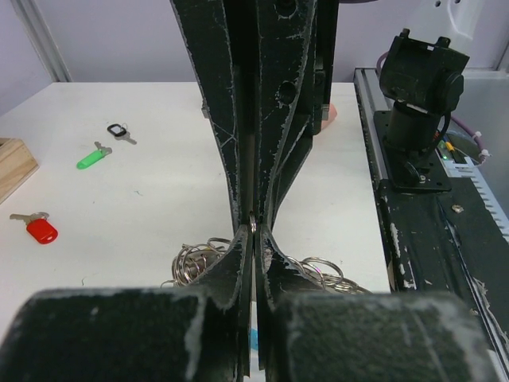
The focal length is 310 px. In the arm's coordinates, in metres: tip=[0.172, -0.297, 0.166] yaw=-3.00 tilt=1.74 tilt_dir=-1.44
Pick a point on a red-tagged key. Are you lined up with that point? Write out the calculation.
Red-tagged key: pixel (40, 228)
Going straight down, the gripper lands at: (254, 230)
Error right in the image ≈ -0.276 m
Error up in the image ≈ 0.150 m
Image right, in the arm's axes = (cos(yaw), sin(yaw)) = (cos(-3.00), sin(-3.00)) = (-0.990, -0.141)
Image up, in the arm's axes = (-sin(yaw), cos(yaw)) = (0.141, -0.990)
Move = error right * image right + error up * image up = -0.276 * (-0.990, -0.141) + 0.150 * (0.141, -0.990) = (0.294, -0.110) m
New position = tip + move = (0.172, -0.297) + (0.294, -0.110) = (0.466, -0.407) m
Length of the move = sqrt(0.294^2 + (-0.110)^2) = 0.314 m
Lined up (within 0.02 m)? 0.314 >= 0.02, so no
